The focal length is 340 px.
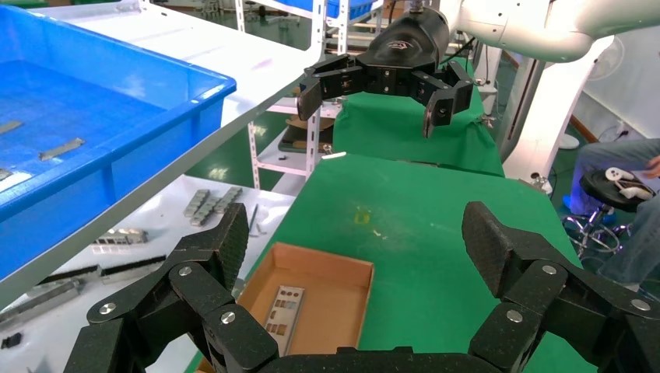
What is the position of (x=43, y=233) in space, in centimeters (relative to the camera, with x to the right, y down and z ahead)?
(-20.6, 3.1, 24.0)

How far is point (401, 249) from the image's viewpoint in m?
0.67

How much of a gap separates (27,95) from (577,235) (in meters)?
2.42

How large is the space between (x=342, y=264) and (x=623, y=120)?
10.476 ft

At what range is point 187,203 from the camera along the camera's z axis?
0.96 meters

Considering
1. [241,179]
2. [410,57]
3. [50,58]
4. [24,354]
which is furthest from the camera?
[241,179]

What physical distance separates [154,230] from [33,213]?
68.7cm

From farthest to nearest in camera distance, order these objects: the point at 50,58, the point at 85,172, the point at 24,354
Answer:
the point at 24,354, the point at 50,58, the point at 85,172

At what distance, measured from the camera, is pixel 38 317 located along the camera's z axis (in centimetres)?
63.6

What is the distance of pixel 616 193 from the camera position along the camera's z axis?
1.58m

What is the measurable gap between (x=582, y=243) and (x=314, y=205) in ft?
5.83

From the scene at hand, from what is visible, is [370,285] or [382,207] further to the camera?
[382,207]

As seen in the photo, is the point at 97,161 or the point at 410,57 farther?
the point at 410,57

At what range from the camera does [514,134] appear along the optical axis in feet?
6.04

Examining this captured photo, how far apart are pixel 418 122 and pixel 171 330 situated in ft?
4.04

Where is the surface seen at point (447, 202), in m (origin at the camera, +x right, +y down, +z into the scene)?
(0.279, 0.028, 0.812)

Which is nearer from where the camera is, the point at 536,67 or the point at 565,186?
the point at 536,67

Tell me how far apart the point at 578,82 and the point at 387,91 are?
1679 mm

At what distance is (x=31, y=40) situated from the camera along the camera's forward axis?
46.4cm

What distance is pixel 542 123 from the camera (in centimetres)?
171.0

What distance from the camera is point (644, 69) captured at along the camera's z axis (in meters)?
2.54

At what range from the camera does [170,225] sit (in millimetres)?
881

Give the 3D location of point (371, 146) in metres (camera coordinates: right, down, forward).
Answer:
(0.159, -0.173, 1.326)
